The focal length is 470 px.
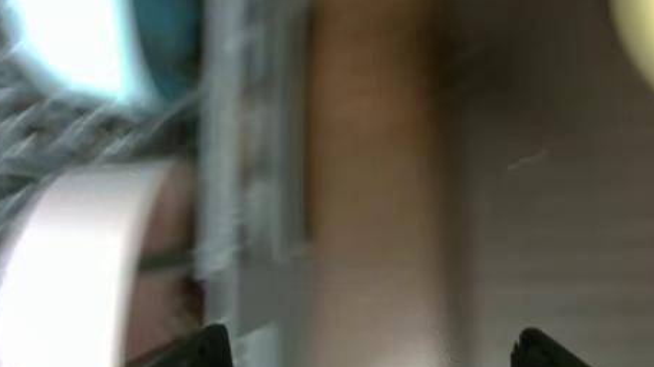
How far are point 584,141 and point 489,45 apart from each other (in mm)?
80

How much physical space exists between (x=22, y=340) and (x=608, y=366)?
27.9cm

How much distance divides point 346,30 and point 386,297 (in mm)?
168

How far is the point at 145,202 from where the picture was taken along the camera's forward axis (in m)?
0.197

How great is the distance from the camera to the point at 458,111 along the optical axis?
27.5 centimetres

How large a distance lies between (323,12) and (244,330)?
0.652 feet

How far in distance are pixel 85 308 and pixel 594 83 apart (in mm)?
278

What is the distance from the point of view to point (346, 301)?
281 mm

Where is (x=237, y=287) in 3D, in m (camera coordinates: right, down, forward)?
(-0.041, 0.048, 0.219)

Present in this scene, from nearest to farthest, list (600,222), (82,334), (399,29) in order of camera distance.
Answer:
(82,334), (600,222), (399,29)

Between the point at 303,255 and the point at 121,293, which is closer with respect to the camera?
the point at 121,293

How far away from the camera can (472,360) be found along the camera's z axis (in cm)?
26.0

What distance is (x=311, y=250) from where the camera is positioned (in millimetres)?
288

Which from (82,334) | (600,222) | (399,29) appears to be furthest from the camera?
(399,29)

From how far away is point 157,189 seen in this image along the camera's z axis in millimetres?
204

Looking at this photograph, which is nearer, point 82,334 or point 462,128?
point 82,334

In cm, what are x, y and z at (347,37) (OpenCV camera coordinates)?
(1.4, -9.2, 29.6)

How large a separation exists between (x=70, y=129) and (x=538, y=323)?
0.312 metres

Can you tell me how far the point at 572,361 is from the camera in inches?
2.88

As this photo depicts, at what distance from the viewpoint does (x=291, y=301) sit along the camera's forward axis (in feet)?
0.922

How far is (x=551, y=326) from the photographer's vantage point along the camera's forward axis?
0.827 feet

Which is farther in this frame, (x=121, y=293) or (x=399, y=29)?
(x=399, y=29)

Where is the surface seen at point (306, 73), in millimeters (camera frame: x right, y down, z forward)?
(-13, -70, 300)
